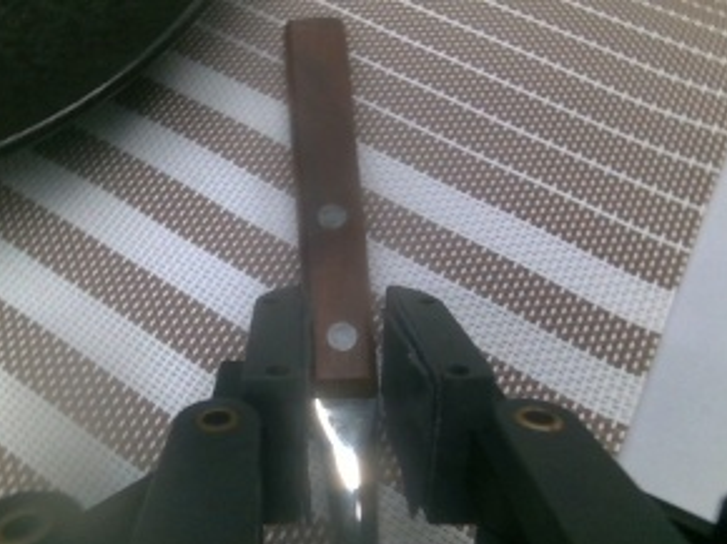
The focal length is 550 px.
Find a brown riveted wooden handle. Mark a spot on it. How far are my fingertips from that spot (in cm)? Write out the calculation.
Where the fingertips would meet: at (338, 332), depth ~ 11.2 cm
Brown riveted wooden handle: at (317, 43), depth ~ 12.8 cm
Ahead = object depth - fingertip depth = 12.8 - 11.2 = 1.6 cm
Right of the fingertips ~ -0.4 cm
Down from the fingertips ~ -6.7 cm
Straight-line distance = sqrt(ahead**2 + right**2 + down**2) = sqrt(1.6**2 + (-0.4)**2 + (-6.7)**2) = 6.9 cm
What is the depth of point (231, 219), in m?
0.125
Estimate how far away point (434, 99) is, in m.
0.139
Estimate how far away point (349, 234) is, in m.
0.101
